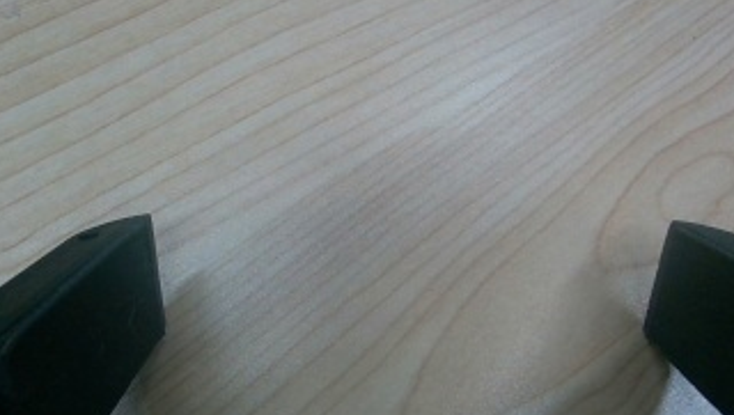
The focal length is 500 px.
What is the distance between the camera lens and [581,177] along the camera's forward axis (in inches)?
4.42

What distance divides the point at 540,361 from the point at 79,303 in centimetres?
7.9

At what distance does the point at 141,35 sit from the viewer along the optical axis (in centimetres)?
12.8

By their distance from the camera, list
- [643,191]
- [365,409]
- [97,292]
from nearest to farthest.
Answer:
[97,292], [365,409], [643,191]

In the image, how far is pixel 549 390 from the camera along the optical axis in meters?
0.092

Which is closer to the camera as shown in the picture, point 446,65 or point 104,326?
point 104,326

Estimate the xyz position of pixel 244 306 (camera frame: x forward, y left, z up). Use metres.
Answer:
(0.098, 0.025, -0.020)

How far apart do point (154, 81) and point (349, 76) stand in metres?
0.048

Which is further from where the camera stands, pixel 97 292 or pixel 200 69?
pixel 200 69

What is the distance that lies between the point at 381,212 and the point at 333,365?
0.111 ft

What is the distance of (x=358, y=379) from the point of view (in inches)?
3.64

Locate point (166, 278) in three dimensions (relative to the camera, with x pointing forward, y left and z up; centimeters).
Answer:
(10.0, 4.1, -1.5)

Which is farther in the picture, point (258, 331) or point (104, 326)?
point (258, 331)

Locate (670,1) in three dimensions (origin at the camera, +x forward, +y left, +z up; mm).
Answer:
(137, -82, 56)

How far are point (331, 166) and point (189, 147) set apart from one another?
33 millimetres

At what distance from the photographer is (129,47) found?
12.6 cm

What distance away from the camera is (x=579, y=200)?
110 millimetres

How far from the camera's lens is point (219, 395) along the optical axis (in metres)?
0.091

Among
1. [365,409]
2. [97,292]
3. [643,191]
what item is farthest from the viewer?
[643,191]

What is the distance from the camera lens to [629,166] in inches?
4.49

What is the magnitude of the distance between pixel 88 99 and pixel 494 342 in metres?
0.109

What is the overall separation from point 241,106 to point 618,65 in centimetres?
9.4

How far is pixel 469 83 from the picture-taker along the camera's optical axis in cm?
12.3
